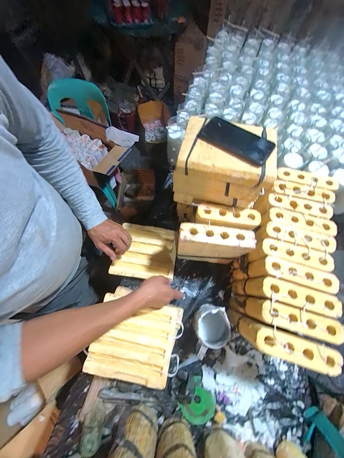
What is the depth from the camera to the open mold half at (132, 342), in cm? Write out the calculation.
Edge pixels: (170, 305), (149, 388)
True size parallel to the image plane ≈ 23.3 cm
Size in pixels = √((170 - 149)² + (388 - 305)²) = 86 px
Focal length ≈ 170 px
Distance from the camera = focal length · true size / size in pixels = 170 · 23.3 / 86 = 46.1 cm
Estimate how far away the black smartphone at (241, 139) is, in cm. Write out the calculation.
Edge pixels: (203, 124), (269, 157)
True size parallel to the image plane ≈ 16.2 cm
Size in pixels = √((269 - 203)² + (157 - 124)²) = 74 px
Distance from the camera = focal length · true size / size in pixels = 170 · 16.2 / 74 = 37.2 cm
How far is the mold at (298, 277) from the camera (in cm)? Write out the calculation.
Edge pixels: (248, 265), (339, 283)
True size parallel to the image plane ≈ 23.2 cm
Size in pixels = √((339 - 248)² + (283 - 265)²) = 93 px
Distance from the camera = focal length · true size / size in pixels = 170 · 23.2 / 93 = 42.4 cm
